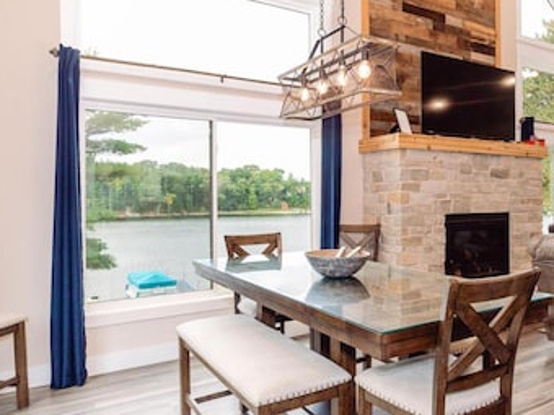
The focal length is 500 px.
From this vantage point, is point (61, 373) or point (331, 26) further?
point (331, 26)

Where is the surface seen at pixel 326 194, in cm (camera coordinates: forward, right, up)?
(448, 47, 12)

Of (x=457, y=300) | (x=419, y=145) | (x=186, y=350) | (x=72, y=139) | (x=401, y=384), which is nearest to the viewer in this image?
(x=457, y=300)

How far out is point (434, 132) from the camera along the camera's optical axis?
469 centimetres

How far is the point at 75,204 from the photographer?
356 cm

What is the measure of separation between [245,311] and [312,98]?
2.02 metres

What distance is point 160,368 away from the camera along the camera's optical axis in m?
3.85

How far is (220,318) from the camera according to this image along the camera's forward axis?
2.85 metres

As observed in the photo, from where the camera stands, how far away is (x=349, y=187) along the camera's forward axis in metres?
4.68

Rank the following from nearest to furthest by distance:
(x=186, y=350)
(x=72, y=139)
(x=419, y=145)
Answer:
(x=186, y=350), (x=72, y=139), (x=419, y=145)

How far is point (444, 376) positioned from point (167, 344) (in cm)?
282

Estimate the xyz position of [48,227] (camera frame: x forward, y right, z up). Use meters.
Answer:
(3.70, -1.49, -0.13)

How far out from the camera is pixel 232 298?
168 inches

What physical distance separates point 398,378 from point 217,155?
2826 mm

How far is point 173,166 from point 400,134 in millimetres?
1908

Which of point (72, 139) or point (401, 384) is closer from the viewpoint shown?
point (401, 384)

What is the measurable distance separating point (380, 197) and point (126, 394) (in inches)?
99.6

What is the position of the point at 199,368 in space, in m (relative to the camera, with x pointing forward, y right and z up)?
(3.76, -0.52, -1.16)

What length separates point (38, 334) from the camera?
12.1 feet

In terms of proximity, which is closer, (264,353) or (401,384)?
(401,384)

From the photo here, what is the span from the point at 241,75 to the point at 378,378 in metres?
3.10

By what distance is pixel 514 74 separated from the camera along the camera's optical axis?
17.0 feet

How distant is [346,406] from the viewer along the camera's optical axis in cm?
192
